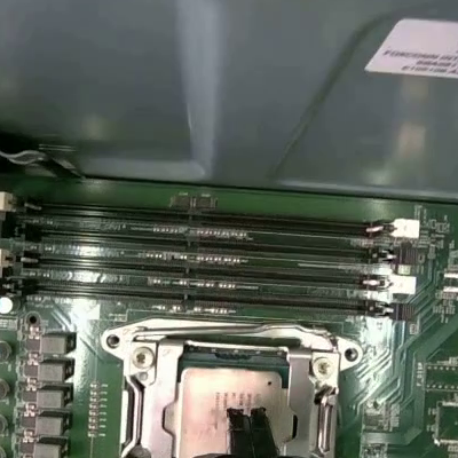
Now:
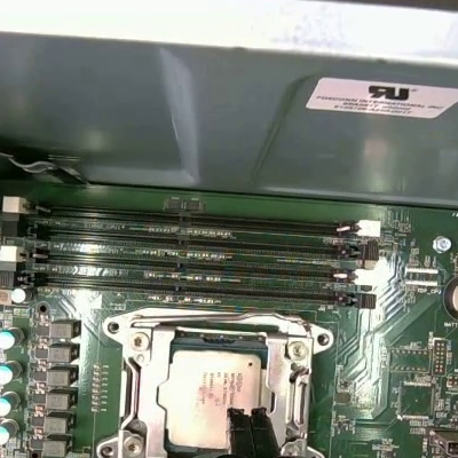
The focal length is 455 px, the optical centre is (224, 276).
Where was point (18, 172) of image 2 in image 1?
[3, 163]
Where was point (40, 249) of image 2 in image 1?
[30, 252]
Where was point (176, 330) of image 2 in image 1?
[185, 344]
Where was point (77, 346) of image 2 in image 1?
[71, 362]
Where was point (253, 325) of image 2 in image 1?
[272, 339]
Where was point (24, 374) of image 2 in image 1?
[11, 395]
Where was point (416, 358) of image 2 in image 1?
[455, 376]
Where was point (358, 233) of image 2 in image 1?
[393, 233]
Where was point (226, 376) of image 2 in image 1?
[241, 397]
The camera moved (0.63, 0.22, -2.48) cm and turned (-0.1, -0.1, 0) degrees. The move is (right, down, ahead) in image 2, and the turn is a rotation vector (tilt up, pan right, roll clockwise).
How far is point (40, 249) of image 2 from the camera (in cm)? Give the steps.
Match in image 1: (30, 252)
Lens distortion: small
With the camera's turn undone = (30, 252) rotated by (0.1, 0.1, 0) degrees = (31, 251)
Parallax in x = 31 - 40 = -9 px, too small to triangulate
Depth by eye ~ 19.8 cm
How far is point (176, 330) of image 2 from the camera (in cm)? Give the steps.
Match in image 1: (185, 344)
Lens distortion: small
With the camera's turn undone = (185, 344) rotated by (0.1, 0.1, 0) degrees = (186, 343)
Parallax in y = 343 - 330 = 13 px
Pixels from centre = 343 - 276 = 67 px
Depth = (focal length * move down - pixels from centre * move ahead) / parallax = (455 * 0.22 - 67 * (-2.48)) / 13 = (100.1 - (-166.16)) / 13 = 266.26 / 13 = 20.5 cm
